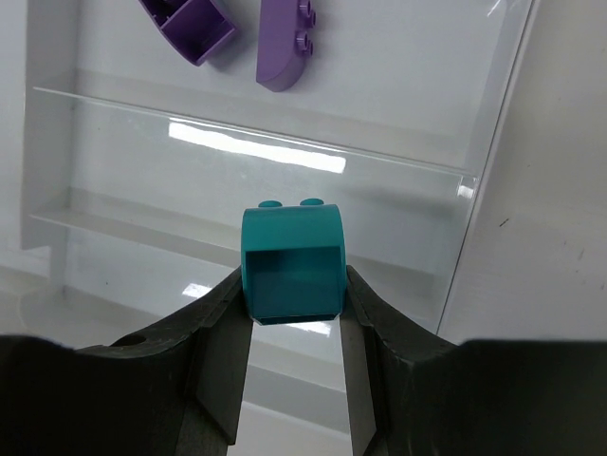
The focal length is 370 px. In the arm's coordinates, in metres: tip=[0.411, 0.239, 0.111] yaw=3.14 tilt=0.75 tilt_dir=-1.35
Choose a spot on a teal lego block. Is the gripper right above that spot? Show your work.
Teal lego block: at (291, 266)
Going straight down, the gripper lands at: (297, 273)
Gap right in the image ≈ 0.005 m
Gap up in the image ≈ 0.009 m
Image right, in the arm's axes = (cos(yaw), sin(yaw)) = (cos(3.14), sin(3.14)) = (-1.000, 0.002)
Image up, in the arm's axes = (-sin(yaw), cos(yaw)) = (-0.002, -1.000)
Move = gap right * image right + gap up * image up = 0.005 * (-1.000, 0.002) + 0.009 * (-0.002, -1.000) = (-0.005, -0.009) m
New position = tip + move = (0.411, 0.239) + (-0.005, -0.009) = (0.406, 0.230) m
Distance to move = sqrt((-0.005)^2 + (-0.009)^2) = 0.010 m
Lined up (within 0.02 m)? 0.010 < 0.02, so yes
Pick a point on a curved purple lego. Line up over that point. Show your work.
Curved purple lego: at (287, 47)
Going straight down, the gripper lands at: (297, 273)
Gap right in the image ≈ -0.017 m
Gap up in the image ≈ 0.103 m
Image right, in the arm's axes = (cos(yaw), sin(yaw)) = (cos(3.14), sin(3.14)) = (-1.000, 0.002)
Image up, in the arm's axes = (-sin(yaw), cos(yaw)) = (-0.002, -1.000)
Move = gap right * image right + gap up * image up = -0.017 * (-1.000, 0.002) + 0.103 * (-0.002, -1.000) = (0.017, -0.103) m
New position = tip + move = (0.411, 0.239) + (0.017, -0.103) = (0.428, 0.136) m
Distance to move = sqrt(0.017^2 + (-0.103)^2) = 0.104 m
Already lined up (within 0.02 m)? 0.104 >= 0.02, so no
